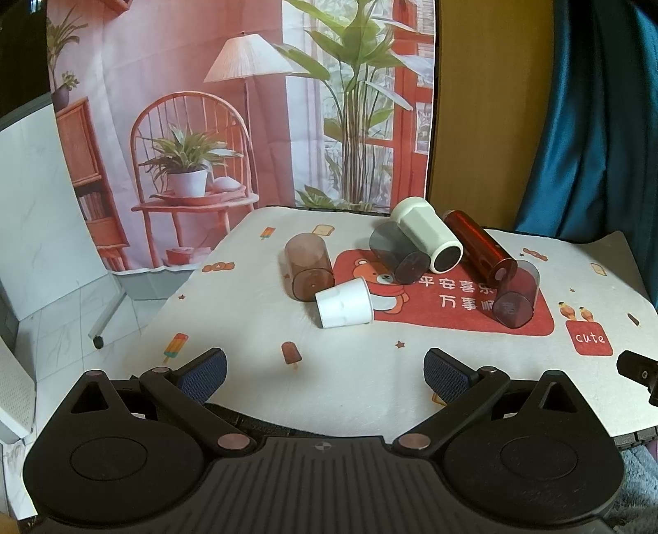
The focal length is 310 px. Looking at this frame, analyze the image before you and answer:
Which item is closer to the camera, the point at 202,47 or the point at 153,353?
the point at 153,353

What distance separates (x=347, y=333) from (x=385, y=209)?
559 mm

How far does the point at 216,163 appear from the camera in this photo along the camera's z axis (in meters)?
0.80

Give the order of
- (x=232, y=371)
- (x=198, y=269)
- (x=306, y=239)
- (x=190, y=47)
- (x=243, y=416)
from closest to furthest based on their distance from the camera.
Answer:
(x=243, y=416) → (x=232, y=371) → (x=306, y=239) → (x=198, y=269) → (x=190, y=47)

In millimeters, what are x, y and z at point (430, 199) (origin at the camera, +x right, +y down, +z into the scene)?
(312, -229, 832)

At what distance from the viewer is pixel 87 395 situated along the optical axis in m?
0.07

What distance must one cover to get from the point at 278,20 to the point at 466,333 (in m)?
0.79

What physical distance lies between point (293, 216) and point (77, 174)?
0.83 meters

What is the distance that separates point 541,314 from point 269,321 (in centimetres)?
42.6

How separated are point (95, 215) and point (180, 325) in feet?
2.74

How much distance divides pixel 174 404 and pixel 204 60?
2.784ft

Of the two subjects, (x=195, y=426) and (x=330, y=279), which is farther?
(x=330, y=279)

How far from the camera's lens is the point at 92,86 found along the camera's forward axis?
23.56 inches

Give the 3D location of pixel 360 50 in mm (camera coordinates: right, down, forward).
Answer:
(91, -559, 598)

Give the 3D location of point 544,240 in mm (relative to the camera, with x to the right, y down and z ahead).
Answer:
(515, -87, 577)

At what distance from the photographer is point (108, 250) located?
0.97 m

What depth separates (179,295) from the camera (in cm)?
46.5

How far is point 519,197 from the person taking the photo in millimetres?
601

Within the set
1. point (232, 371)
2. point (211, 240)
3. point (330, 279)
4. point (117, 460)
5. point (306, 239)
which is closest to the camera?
point (117, 460)

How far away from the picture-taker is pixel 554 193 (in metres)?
0.52

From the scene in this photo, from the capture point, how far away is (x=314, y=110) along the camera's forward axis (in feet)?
2.32

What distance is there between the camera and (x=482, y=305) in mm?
429
